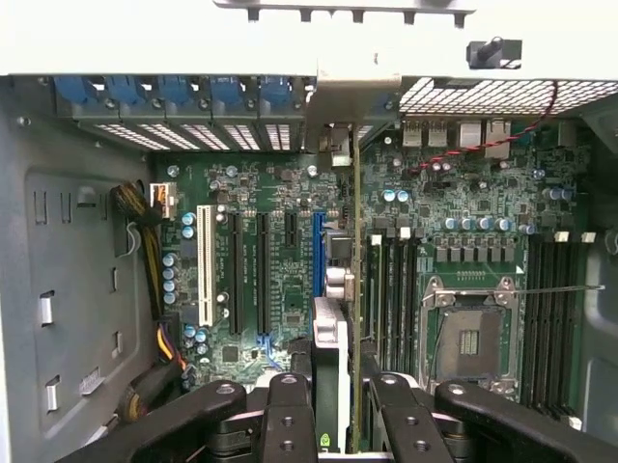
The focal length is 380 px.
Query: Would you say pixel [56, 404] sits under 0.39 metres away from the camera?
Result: Yes
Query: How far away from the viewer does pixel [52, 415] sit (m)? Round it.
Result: 0.16 metres
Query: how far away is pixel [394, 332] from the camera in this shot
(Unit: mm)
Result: 284 millimetres
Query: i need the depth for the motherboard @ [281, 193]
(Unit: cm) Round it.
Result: 28 centimetres
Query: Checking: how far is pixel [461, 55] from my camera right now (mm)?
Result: 127 millimetres
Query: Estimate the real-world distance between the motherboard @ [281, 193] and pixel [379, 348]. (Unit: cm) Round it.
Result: 14 centimetres
